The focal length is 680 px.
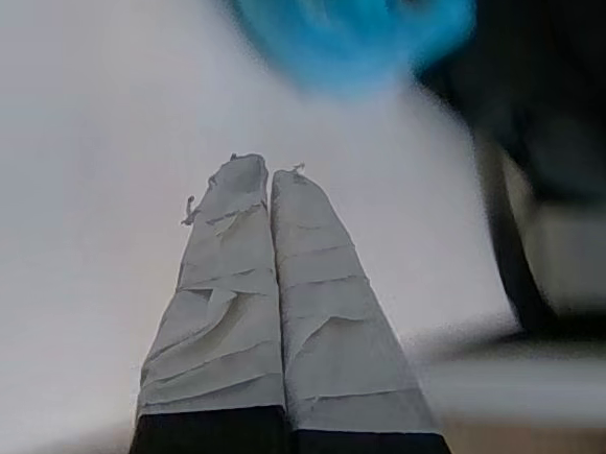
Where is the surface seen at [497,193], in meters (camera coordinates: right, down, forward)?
(0.126, -0.022, 0.472)

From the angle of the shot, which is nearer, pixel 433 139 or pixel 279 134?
pixel 279 134

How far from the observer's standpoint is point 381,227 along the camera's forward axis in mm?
367

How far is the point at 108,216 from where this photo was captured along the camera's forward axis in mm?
228

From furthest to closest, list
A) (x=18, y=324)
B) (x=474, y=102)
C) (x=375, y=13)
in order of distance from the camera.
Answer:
(x=474, y=102) > (x=375, y=13) > (x=18, y=324)

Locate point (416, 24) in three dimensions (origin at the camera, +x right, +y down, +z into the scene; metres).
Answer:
(0.045, -0.083, 0.287)

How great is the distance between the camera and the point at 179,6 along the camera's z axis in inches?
10.69

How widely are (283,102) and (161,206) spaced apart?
0.096 meters

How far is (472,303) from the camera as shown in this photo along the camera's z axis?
429 millimetres

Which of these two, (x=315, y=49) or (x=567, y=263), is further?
(x=567, y=263)

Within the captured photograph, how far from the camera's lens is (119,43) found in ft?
0.797

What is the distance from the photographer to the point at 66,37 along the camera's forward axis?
22.4 centimetres

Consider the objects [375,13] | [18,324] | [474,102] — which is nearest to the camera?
[18,324]

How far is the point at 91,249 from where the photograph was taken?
220mm

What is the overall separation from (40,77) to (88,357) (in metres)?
0.094

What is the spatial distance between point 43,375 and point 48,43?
0.359 feet

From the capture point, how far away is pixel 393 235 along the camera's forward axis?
14.75 inches

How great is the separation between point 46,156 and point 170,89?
6.6 centimetres

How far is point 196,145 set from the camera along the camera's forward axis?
0.268 meters

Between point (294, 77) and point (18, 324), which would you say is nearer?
point (18, 324)

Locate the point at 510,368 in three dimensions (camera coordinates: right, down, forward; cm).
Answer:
(14.1, 9.8, 50.1)

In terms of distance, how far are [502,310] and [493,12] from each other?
7.35 inches
